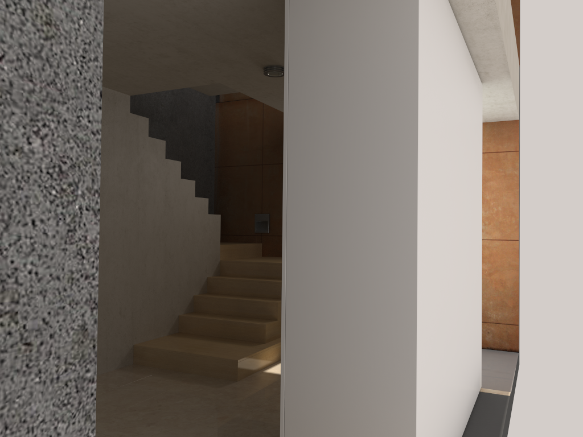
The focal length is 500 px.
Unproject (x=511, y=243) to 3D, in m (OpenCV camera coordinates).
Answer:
(2.40, 0.27, 5.51)

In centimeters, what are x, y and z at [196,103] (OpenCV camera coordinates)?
(-130, -156, 688)

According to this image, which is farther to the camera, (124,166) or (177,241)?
(177,241)

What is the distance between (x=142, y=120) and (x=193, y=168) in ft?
6.61

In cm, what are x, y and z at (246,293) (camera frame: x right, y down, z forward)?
(-50, 83, 553)

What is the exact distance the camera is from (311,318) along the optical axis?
7.16ft

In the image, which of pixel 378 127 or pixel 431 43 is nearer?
pixel 378 127

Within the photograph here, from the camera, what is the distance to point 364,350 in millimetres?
2076

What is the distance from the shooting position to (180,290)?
17.5 feet

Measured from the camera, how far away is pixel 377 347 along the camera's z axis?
2.05 m

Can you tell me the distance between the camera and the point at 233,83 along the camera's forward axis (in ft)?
14.0

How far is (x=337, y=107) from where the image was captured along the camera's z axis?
215 cm

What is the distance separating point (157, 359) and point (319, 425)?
2.80 metres

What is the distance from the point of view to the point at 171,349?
455 cm

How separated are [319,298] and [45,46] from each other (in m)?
1.98

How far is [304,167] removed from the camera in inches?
87.2

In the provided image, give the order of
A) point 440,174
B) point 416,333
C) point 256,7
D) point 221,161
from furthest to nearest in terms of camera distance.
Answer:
point 221,161, point 256,7, point 440,174, point 416,333

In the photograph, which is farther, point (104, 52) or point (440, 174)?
point (104, 52)

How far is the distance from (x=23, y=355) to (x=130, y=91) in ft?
15.3

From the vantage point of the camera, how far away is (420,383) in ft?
6.68

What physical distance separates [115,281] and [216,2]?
9.03 ft

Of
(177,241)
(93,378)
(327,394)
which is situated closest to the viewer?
(93,378)

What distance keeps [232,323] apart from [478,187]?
2.65m
